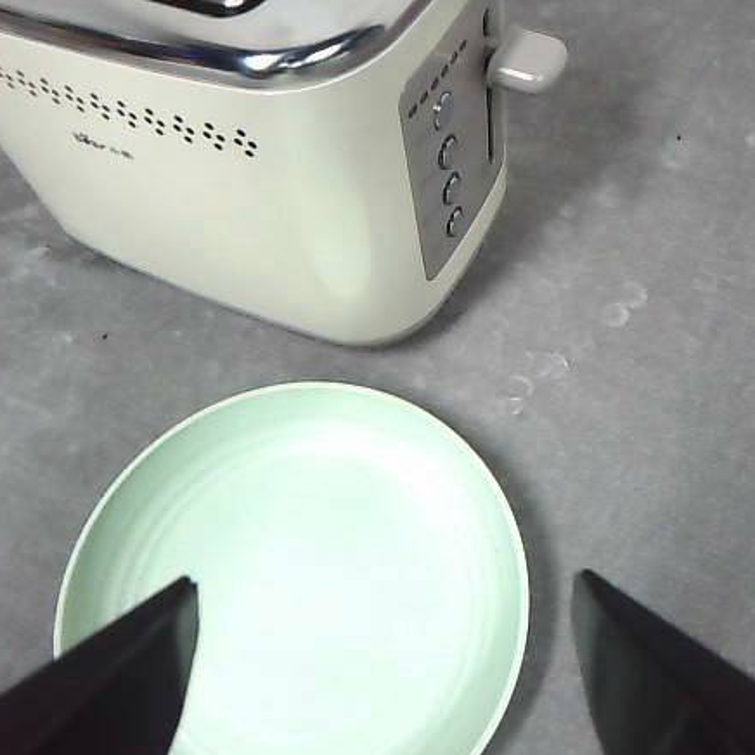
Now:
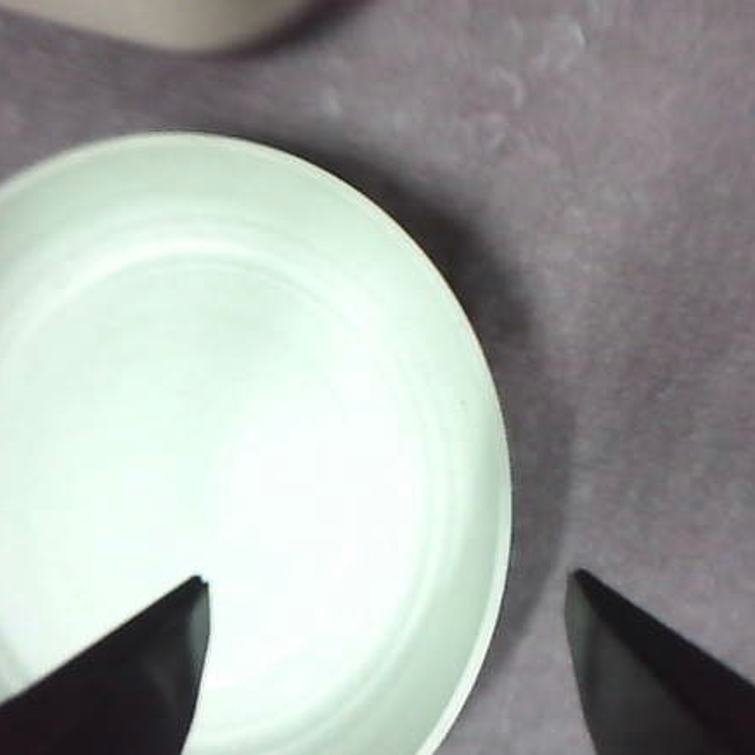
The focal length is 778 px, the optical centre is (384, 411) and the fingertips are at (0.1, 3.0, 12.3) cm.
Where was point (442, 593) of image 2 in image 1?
[477, 672]
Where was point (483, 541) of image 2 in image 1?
[508, 635]
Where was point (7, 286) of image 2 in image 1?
[202, 463]
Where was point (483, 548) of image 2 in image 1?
[509, 636]
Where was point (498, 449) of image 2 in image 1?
[520, 576]
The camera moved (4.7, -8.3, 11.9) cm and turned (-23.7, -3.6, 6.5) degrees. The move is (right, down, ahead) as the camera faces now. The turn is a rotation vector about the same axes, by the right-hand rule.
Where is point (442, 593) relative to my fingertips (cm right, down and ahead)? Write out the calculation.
In image 1: (477, 672)
Lens distortion: small
With the camera's turn undone = (477, 672) rotated by (23.7, 3.6, -6.5) degrees = (532, 328)
Disparity in y = 328 − 593 = -265 px
Pixels from centre = 328 − 411 = -83 px
Depth = (focal length × move down − pixels from centre × move ahead) / disparity = (778 × (-8.3) − (-83) × 11.9) / (-265) = (-6457.4 − (-987.7)) / (-265) = -5469.7 / (-265) = 20.6 cm
Right of the camera = (x − centre x) × depth / focal length = (442 − 384) × 20.6 / 778 = 1.5 cm
Down from the camera = (y − centre y) × depth / focal length = (593 − 411) × 20.6 / 778 = 4.8 cm
From the fingertips = (right, down, depth) − fingertips = (1.5, 4.8, 20.6) − (0.1, 3.0, 12.3) = (1.4, 1.8, 8.3) cm
Between the fingers? no
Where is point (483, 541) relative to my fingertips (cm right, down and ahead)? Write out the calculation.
In image 1: (508, 635)
Lens distortion: small
With the camera's turn undone = (508, 635) rotated by (23.7, 3.6, -6.5) degrees = (561, 290)
Disparity in y = 290 − 541 = -251 px
Pixels from centre = 290 − 411 = -121 px
Depth = (focal length × move down − pixels from centre × move ahead) / disparity = (778 × (-8.3) − (-121) × 11.9) / (-251) = (-6457.4 − (-1439.9)) / (-251) = -5017.5 / (-251) = 20.0 cm
Right of the camera = (x − centre x) × depth / focal length = (483 − 384) × 20.0 / 778 = 2.5 cm
Down from the camera = (y − centre y) × depth / focal length = (541 − 411) × 20.0 / 778 = 3.3 cm
From the fingertips = (right, down, depth) − fingertips = (2.5, 3.3, 20.0) − (0.1, 3.0, 12.3) = (2.4, 0.3, 7.7) cm
Between the fingers? no
